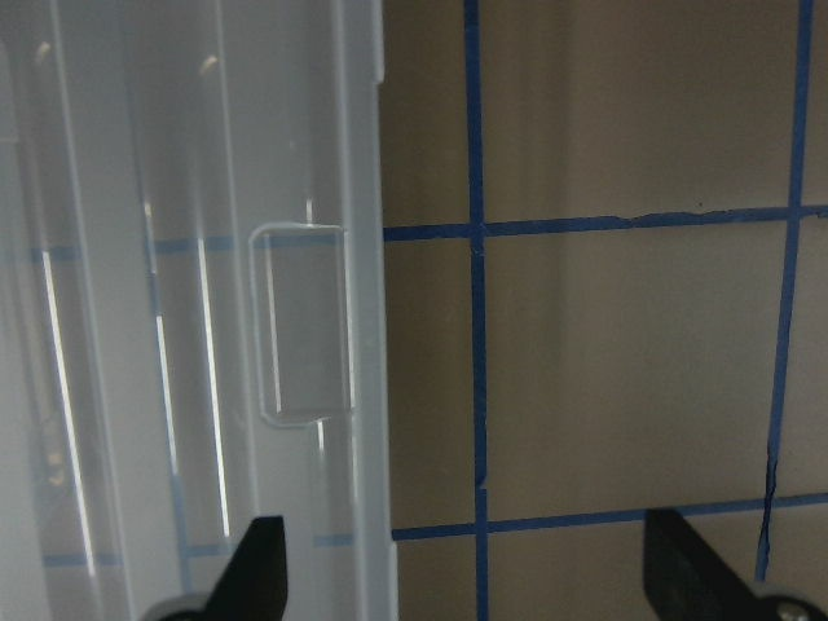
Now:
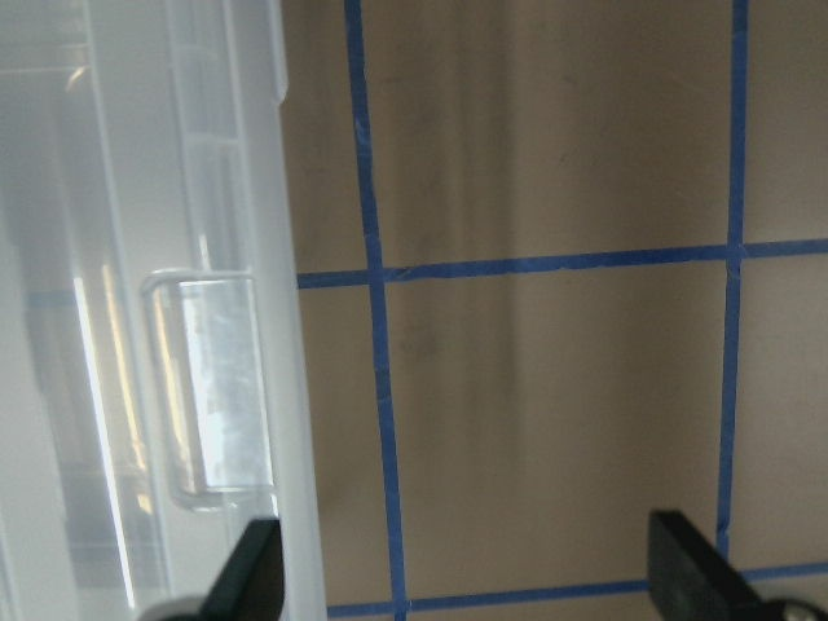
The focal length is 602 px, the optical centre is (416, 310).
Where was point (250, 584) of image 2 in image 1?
on the gripper
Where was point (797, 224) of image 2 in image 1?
[534, 205]
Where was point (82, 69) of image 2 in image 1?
out of view
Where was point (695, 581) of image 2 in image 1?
on the gripper
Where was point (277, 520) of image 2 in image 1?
on the gripper
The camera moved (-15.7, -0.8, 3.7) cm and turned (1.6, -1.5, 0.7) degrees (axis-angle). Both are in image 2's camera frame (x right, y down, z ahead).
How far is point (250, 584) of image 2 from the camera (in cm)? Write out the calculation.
Match in image 1: it moves with the camera, so can't triangulate
Depth ≈ 11.9 cm
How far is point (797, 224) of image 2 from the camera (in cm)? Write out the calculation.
Match in image 1: (534, 205)
Lens distortion: small
Without the rotation = (534, 205) rotated by (-1.6, 1.5, -0.7) degrees = (549, 220)
Shift in x = 549 - 797 = -248 px
Pixels from centre = 549 - 416 = 133 px
Depth = (focal length * move right - pixels from centre * move ahead) / shift = (602 * (-15.7) - 133 * 3.7) / (-248) = (-9451.4 - 492.1) / (-248) = -9943.5 / (-248) = 40.1 cm
